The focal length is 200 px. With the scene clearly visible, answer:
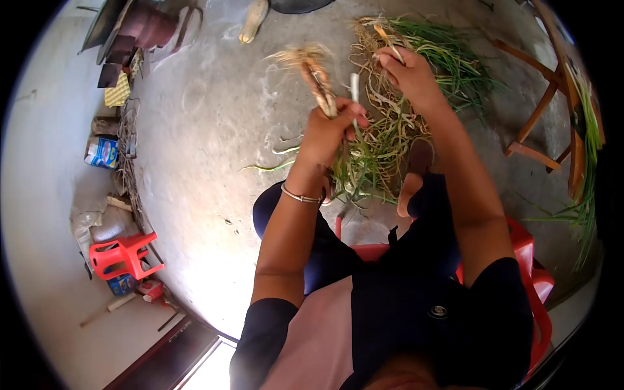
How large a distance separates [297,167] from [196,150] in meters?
0.954

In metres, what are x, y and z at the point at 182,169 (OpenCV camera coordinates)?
(-0.759, -0.150, 1.054)

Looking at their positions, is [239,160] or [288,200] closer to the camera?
[288,200]

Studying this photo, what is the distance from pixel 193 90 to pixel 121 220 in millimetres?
1476

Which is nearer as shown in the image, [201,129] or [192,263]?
[201,129]

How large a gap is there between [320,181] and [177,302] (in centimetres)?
205.5

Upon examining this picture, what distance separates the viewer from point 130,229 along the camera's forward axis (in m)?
1.387

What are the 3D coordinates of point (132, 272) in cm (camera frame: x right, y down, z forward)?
(-151.3, 68.1, 113.9)

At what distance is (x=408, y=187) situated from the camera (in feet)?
2.140

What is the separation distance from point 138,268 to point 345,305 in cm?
166.8

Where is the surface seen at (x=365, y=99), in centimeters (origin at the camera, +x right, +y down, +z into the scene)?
(23.0, -36.8, 68.7)

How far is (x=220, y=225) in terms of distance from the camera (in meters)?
1.043

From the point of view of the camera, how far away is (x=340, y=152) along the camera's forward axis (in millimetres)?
346

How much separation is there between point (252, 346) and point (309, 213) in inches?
8.31

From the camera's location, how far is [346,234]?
86.2 cm

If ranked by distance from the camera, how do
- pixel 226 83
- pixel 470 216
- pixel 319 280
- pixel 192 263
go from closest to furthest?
pixel 470 216 < pixel 319 280 < pixel 226 83 < pixel 192 263

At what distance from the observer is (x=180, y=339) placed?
120.0cm

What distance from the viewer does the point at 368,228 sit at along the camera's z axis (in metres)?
0.812

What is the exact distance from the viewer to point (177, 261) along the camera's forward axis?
1.298 m

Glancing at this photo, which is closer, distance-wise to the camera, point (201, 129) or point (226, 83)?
point (226, 83)

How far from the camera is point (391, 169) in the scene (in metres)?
0.730

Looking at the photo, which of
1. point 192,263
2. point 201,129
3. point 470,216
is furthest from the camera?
point 192,263

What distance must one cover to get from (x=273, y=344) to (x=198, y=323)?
77.44 inches
